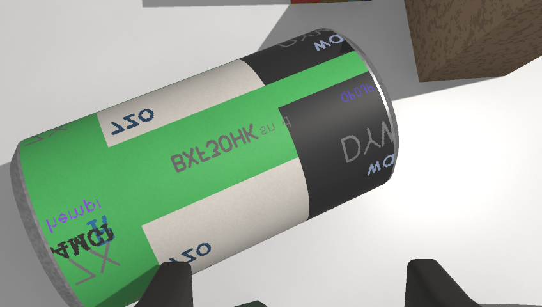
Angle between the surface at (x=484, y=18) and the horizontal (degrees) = 90°
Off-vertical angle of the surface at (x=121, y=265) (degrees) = 50°
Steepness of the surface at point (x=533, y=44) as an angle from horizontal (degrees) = 90°
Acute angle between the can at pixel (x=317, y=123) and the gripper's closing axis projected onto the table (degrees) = 24°
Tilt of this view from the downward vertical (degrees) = 15°
